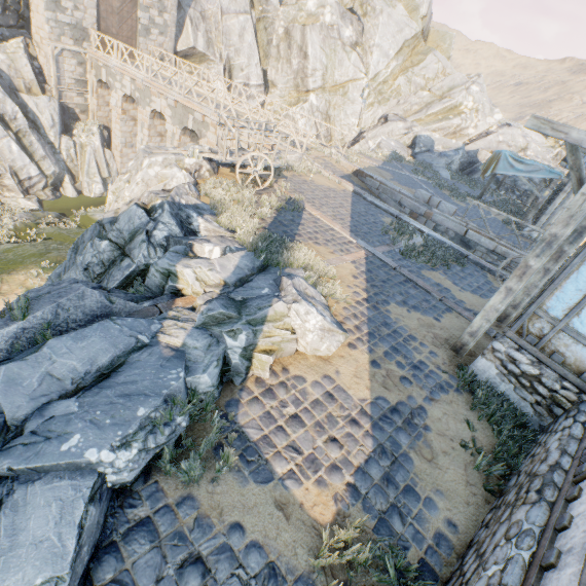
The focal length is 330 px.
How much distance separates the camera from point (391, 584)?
3070mm

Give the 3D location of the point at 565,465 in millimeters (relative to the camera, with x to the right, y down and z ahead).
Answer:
(3117, 1966, 3785)

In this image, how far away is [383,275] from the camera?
857cm

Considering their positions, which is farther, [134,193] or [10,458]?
[134,193]

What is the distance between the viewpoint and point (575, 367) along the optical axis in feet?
16.9

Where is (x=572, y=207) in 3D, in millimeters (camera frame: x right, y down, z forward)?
(4186, -1291, 4945)

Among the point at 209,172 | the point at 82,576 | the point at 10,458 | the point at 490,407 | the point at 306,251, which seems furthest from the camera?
the point at 209,172

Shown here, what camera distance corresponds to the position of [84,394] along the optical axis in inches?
139

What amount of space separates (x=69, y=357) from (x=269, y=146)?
14829mm

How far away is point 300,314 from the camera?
5265mm

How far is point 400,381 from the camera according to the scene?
5544mm

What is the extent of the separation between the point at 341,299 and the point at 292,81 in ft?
104

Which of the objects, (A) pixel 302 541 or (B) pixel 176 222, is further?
(B) pixel 176 222

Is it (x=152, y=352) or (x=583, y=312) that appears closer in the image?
(x=152, y=352)

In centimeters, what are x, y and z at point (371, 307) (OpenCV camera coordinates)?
(169, 32, 712)

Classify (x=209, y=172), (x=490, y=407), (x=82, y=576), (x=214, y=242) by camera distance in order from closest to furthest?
(x=82, y=576)
(x=490, y=407)
(x=214, y=242)
(x=209, y=172)

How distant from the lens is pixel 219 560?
297cm

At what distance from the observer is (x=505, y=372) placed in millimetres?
5734

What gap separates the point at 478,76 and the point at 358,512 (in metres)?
38.4

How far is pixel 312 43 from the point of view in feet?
97.6

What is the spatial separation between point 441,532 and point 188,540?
2.79 metres

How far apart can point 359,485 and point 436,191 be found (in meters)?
19.3

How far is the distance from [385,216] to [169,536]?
11.9m
